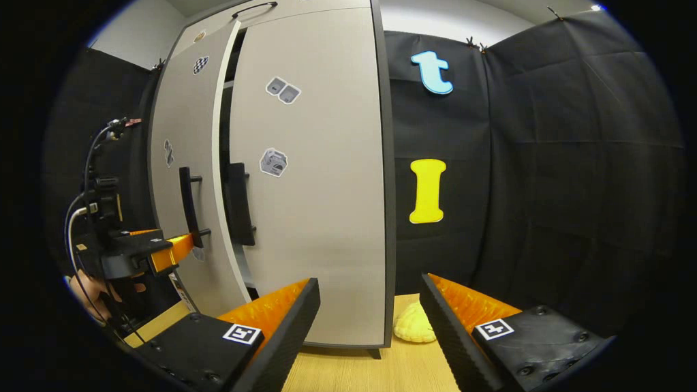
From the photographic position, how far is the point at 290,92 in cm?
28.9

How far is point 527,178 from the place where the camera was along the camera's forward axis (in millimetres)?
715

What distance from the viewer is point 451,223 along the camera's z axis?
3.266 ft

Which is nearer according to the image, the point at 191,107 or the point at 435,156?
the point at 191,107

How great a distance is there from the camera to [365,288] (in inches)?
13.52

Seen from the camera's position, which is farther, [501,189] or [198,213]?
[501,189]

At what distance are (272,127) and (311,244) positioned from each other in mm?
209

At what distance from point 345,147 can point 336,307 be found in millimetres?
315

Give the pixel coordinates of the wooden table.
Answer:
(348, 382)

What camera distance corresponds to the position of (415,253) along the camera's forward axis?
101.5 cm

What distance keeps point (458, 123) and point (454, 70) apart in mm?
352

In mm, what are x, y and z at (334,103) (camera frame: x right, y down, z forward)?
(-23, -152, 292)

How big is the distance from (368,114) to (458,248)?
1.010 m

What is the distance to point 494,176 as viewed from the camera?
92.0 centimetres

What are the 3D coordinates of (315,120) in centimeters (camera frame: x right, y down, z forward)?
(-4.9, -12.3, 29.7)

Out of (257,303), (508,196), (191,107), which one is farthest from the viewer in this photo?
(508,196)

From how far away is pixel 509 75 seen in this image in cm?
70.1

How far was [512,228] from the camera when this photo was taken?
2.656ft
